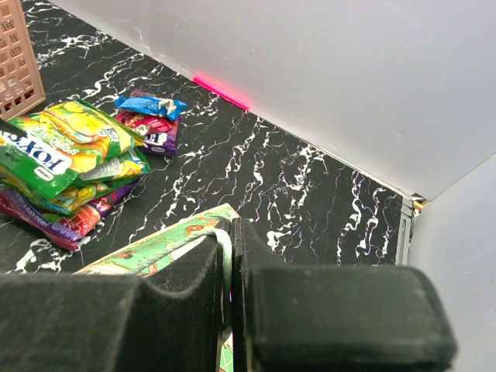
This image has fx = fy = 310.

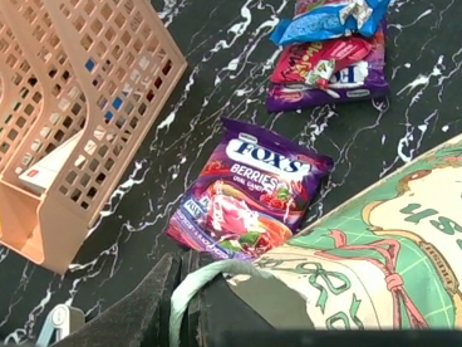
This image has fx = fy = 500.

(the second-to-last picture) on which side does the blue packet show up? left
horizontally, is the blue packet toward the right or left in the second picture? right
